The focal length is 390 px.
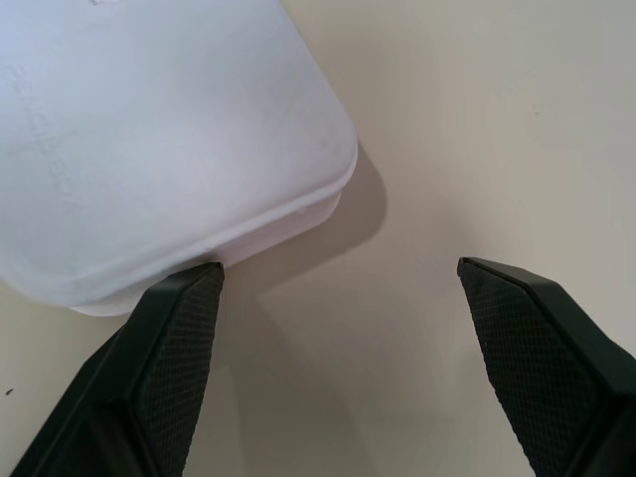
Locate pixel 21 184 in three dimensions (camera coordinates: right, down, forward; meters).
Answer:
(-0.065, -0.012, 0.085)

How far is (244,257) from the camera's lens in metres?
0.11

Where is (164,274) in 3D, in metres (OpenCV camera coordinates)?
(-0.033, 0.008, 0.087)

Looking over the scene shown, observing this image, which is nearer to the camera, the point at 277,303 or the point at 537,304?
the point at 537,304

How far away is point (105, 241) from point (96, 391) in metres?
0.04

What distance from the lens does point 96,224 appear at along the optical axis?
84 mm

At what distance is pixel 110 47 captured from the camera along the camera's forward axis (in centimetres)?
9.9

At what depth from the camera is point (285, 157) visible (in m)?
0.09

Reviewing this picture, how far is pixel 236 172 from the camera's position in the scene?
0.298 feet

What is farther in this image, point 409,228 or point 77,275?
point 409,228

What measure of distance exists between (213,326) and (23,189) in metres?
0.05

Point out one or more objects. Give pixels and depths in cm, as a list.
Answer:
- box (149, 128): 9.3 cm

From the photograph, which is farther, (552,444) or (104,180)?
(104,180)

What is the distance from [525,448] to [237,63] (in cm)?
10.7

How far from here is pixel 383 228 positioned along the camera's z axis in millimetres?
122

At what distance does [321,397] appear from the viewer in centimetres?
10.3

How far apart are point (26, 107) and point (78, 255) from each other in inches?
1.59

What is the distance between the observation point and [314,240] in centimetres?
11.8
